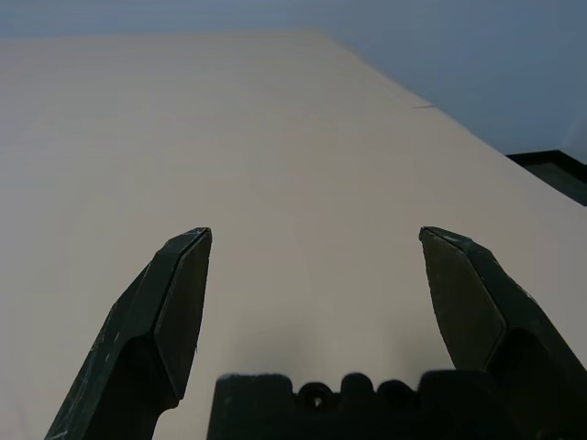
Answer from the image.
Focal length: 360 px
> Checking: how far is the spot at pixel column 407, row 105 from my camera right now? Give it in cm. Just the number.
48.1
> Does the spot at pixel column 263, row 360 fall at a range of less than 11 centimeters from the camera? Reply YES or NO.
NO
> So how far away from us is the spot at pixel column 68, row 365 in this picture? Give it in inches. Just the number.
7.0
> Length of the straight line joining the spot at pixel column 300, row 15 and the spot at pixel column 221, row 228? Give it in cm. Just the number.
68.2
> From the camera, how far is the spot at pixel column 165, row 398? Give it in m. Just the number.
0.087
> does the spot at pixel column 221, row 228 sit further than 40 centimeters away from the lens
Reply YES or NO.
NO
